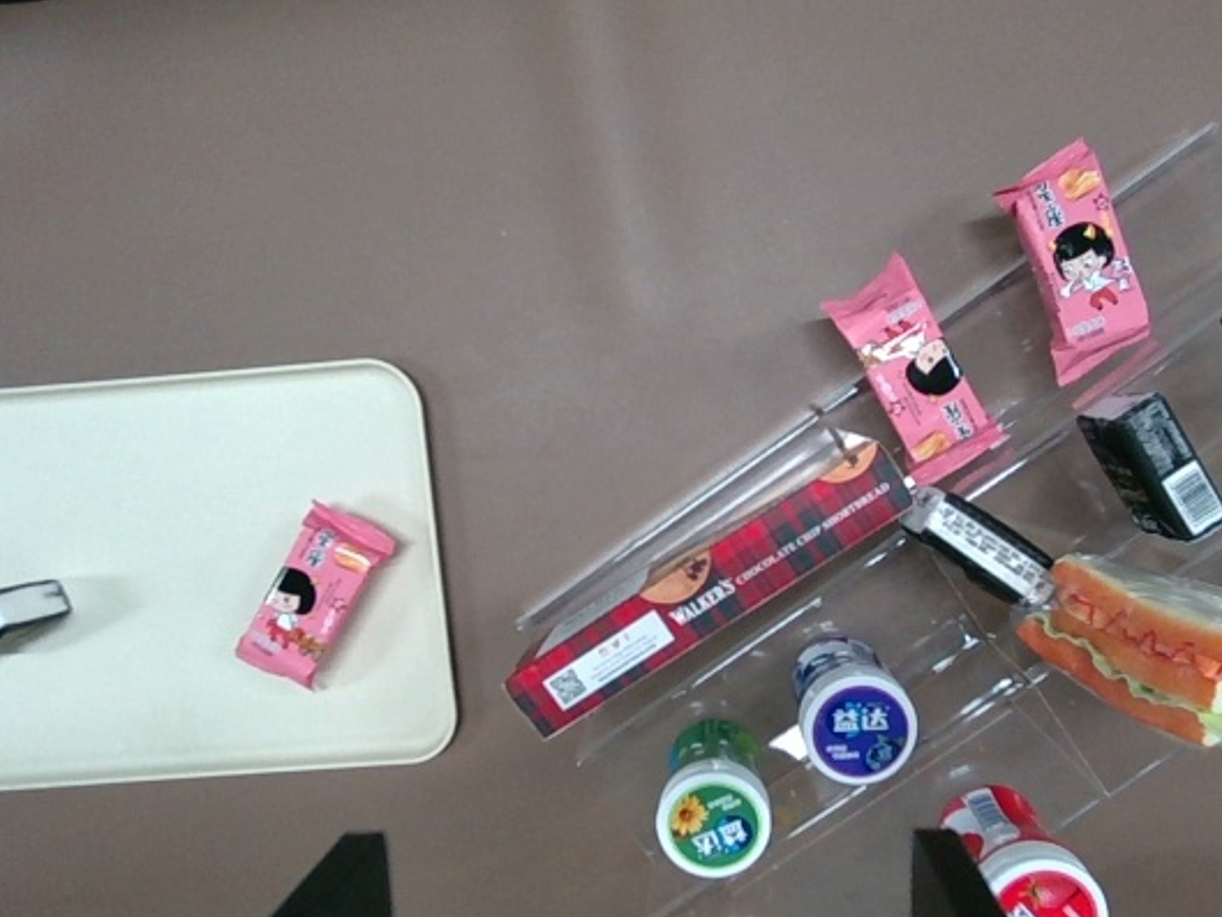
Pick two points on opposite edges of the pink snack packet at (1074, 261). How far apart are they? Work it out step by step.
Physical span ≈ 11.5 cm
Edges: (1042, 165), (1107, 357)
Apparent span = √((1107 − 1042)² + (357 − 165)²) = 203 px
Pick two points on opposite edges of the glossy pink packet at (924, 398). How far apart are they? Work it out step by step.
Physical span ≈ 11.8 cm
Edges: (862, 289), (963, 466)
Apparent span = √((963 − 862)² + (466 − 289)²) = 204 px
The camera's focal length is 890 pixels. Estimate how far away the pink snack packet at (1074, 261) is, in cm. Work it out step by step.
Depth = focal length × physical span ÷ apparent span = 890 × 11.5 ÷ 203 = 50.4 cm
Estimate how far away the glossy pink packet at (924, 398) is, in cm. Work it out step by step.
Depth = focal length × physical span ÷ apparent span = 890 × 11.8 ÷ 204 = 51.5 cm
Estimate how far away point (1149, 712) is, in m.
0.357
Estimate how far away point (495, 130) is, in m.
0.555
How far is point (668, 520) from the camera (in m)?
0.576
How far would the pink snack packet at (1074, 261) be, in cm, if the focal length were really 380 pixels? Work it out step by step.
Depth = focal length × physical span ÷ apparent span = 380 × 11.5 ÷ 203 = 21.5 cm
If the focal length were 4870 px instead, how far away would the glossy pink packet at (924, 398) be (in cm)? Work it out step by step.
Depth = focal length × physical span ÷ apparent span = 4870 × 11.8 ÷ 204 = 281.7 cm
